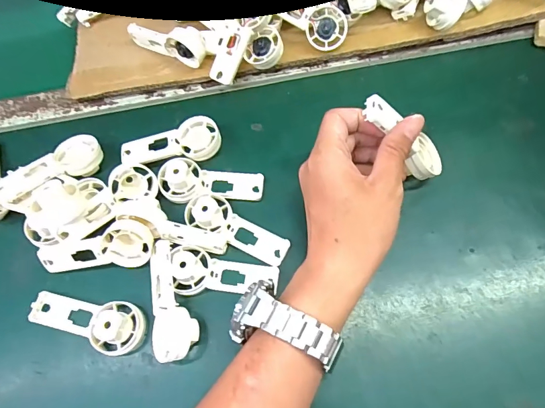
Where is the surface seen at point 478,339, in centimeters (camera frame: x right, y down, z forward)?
(15.8, 10.4, 29.8)

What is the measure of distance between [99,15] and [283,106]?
25.3cm

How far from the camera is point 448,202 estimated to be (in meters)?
0.341

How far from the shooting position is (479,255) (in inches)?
12.71

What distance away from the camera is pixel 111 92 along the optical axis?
15.46 inches

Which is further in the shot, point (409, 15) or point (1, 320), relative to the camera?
point (409, 15)

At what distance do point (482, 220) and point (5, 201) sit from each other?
412 mm

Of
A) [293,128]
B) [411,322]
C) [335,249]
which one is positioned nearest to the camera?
[335,249]

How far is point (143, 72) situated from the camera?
1.332 feet

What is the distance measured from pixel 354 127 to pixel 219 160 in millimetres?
132

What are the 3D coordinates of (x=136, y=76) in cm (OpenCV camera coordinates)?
(-14.1, -13.3, 40.4)

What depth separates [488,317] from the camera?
0.303m

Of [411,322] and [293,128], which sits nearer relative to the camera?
[411,322]

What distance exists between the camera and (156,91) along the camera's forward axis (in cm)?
40.7

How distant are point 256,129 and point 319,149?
119 millimetres

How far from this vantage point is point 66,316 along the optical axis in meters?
0.318

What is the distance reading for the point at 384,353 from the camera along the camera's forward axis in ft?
0.977

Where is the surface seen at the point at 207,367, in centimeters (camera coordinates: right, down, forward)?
(-5.1, 12.8, 30.3)

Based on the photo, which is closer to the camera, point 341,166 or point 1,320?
point 341,166

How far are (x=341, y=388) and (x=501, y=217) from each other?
197 mm

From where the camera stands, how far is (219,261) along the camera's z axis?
12.86 inches

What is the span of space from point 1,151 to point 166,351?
26.5 centimetres

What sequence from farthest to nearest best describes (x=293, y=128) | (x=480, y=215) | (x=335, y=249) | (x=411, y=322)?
(x=293, y=128) > (x=480, y=215) > (x=411, y=322) > (x=335, y=249)
